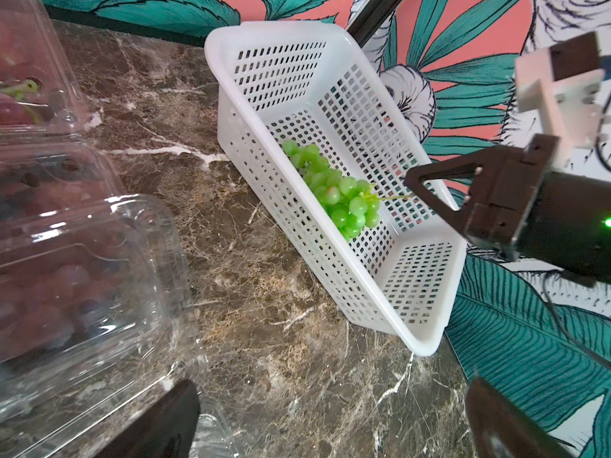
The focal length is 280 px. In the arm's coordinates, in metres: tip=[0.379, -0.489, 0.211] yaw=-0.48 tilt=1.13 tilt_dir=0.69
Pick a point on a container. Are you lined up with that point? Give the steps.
Container: at (14, 97)
Going straight down, the gripper lands at: (182, 397)
Error right in the image ≈ -0.173 m
Error up in the image ≈ 0.193 m
Image right, in the arm's axes = (cos(yaw), sin(yaw)) = (cos(-0.48), sin(-0.48)) = (0.887, -0.462)
Image up, in the arm's axes = (-sin(yaw), cos(yaw)) = (0.462, 0.887)
Move = error right * image right + error up * image up = -0.173 * (0.887, -0.462) + 0.193 * (0.462, 0.887) = (-0.064, 0.251) m
New position = tip + move = (0.379, -0.489) + (-0.064, 0.251) = (0.315, -0.238) m
Length of the move = sqrt((-0.064)^2 + 0.251^2) = 0.259 m
Lined up (within 0.02 m)? 0.259 >= 0.02, so no
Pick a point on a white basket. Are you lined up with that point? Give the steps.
White basket: at (302, 89)
Going straight down, the gripper lands at: (182, 397)
Error right in the image ≈ 0.061 m
Error up in the image ≈ 0.371 m
Image right, in the arm's axes = (cos(yaw), sin(yaw)) = (cos(-0.48), sin(-0.48)) = (0.887, -0.462)
Image up, in the arm's axes = (-sin(yaw), cos(yaw)) = (0.462, 0.887)
Move = error right * image right + error up * image up = 0.061 * (0.887, -0.462) + 0.371 * (0.462, 0.887) = (0.226, 0.301) m
New position = tip + move = (0.379, -0.489) + (0.226, 0.301) = (0.605, -0.188) m
Length of the move = sqrt(0.226^2 + 0.301^2) = 0.376 m
Lined up (within 0.02 m)? 0.376 >= 0.02, so no
